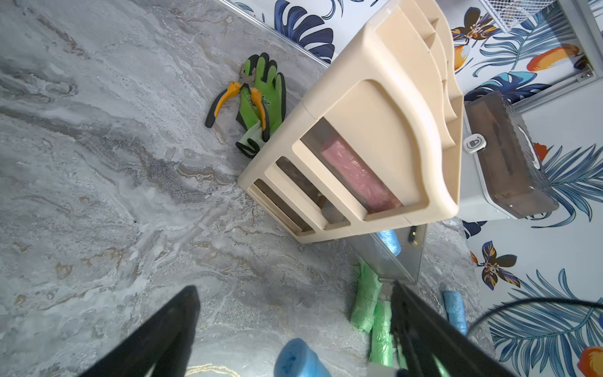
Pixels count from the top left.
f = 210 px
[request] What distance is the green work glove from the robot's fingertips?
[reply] The green work glove is 16.7 in away.
